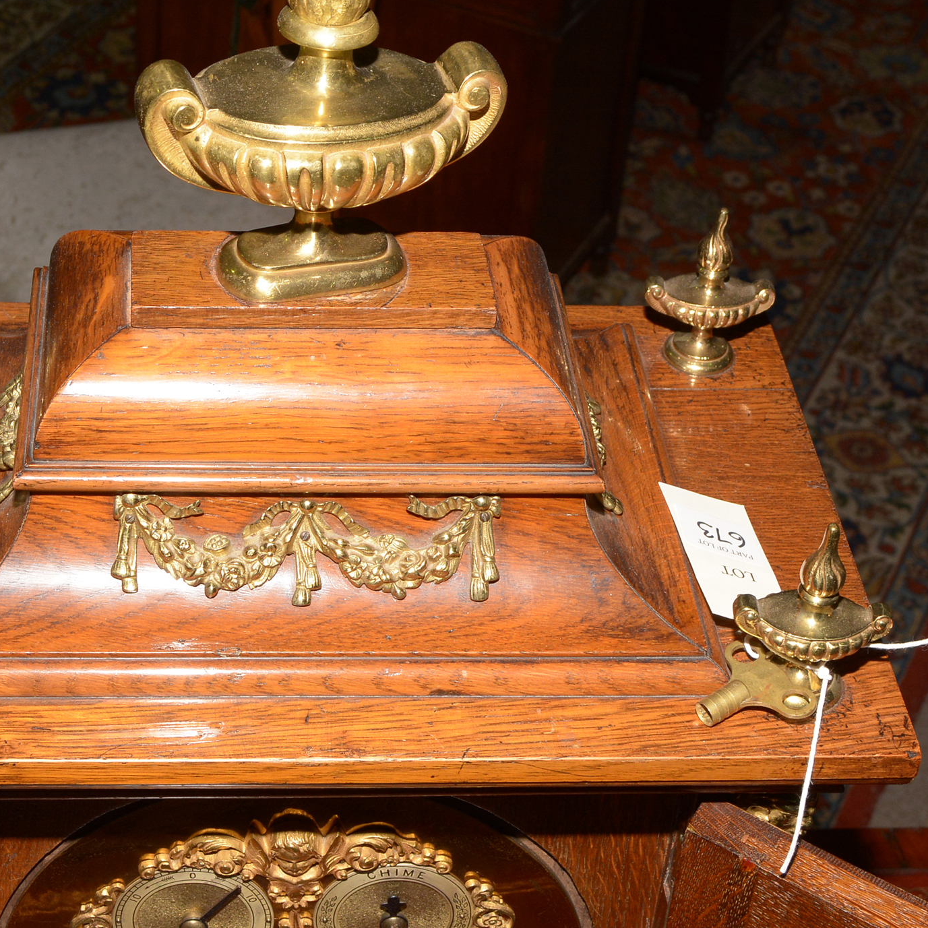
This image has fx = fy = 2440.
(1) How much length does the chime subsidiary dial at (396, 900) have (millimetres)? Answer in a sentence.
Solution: My estimate is 54 mm.
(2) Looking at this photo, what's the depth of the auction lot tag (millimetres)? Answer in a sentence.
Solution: Its depth is about 817 mm.
